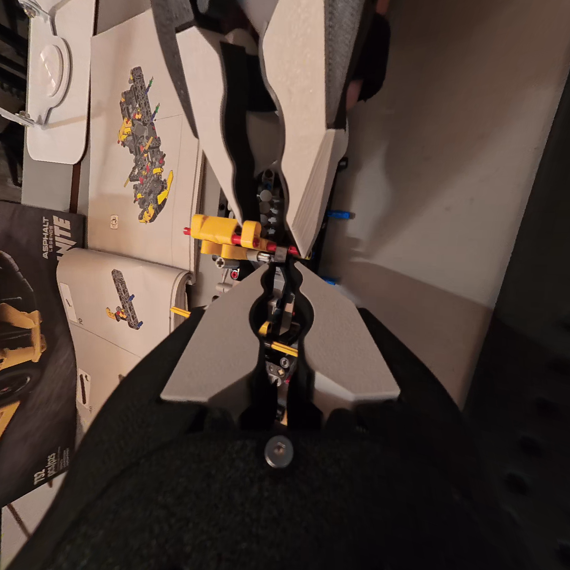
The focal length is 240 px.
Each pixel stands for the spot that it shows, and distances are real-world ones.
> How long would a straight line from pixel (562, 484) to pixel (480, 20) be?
Approximately 24.6 centimeters.
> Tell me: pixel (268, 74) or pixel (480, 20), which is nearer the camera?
Pixel (268, 74).
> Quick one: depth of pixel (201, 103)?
Approximately 11.3 centimeters.
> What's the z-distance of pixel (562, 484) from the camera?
Approximately 11.3 centimeters.
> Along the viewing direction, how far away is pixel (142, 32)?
Approximately 25.0 centimeters.
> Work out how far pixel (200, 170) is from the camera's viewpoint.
Approximately 22.6 centimeters.
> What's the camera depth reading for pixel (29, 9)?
Approximately 30.6 centimeters.
